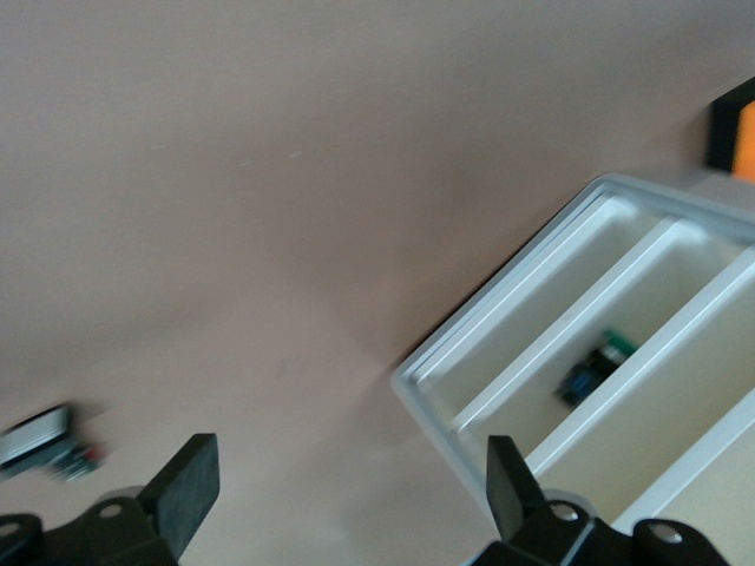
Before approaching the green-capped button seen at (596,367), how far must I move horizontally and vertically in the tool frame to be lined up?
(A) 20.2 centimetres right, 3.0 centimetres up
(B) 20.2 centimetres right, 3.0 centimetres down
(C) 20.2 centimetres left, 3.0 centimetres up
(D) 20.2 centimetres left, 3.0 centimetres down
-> B
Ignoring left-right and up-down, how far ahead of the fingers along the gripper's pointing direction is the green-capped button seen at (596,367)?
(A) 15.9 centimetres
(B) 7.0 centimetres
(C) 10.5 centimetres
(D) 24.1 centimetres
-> D
